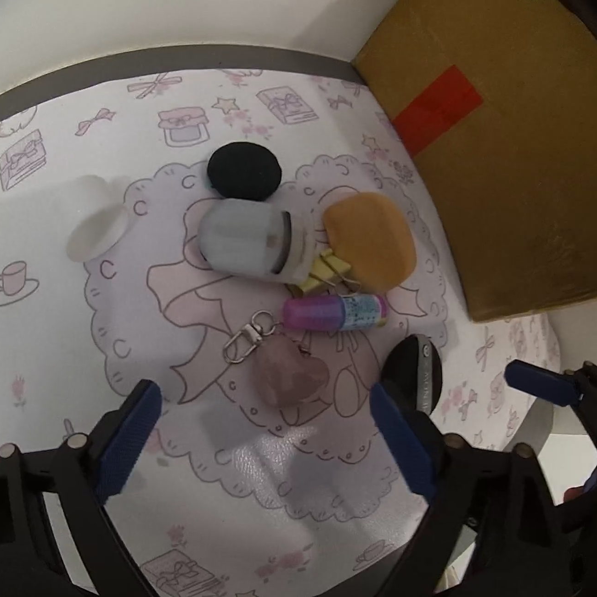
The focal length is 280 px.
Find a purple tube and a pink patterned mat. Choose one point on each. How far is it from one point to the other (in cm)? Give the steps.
Purple tube: at (335, 312), depth: about 12.6 cm
Pink patterned mat: at (29, 321), depth: about 10.1 cm
Offset across the image: about 14.6 cm
Depth offset = 12.6 - 10.1 = 2.5 cm
Total distance = sqrt(offset across the image^2 + depth offset^2) = sqrt(14.6^2 + 2.5^2) = 14.8 cm
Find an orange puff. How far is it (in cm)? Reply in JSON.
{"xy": [371, 240], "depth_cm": 14.6}
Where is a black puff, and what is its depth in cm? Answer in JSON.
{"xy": [244, 171], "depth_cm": 13.5}
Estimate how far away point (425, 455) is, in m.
0.063
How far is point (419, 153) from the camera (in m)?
0.183
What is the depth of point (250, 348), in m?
0.130
